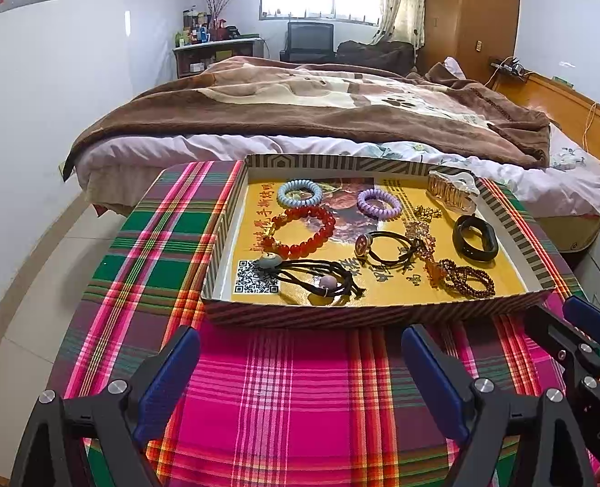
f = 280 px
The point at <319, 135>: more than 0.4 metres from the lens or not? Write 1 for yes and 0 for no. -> 1
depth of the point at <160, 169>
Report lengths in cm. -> 57.1 centimetres.
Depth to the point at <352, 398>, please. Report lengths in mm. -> 165 millimetres.
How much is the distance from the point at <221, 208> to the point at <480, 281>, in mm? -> 296 millimetres.
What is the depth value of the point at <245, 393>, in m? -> 0.166 metres.
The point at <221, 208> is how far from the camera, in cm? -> 31.9 centimetres.
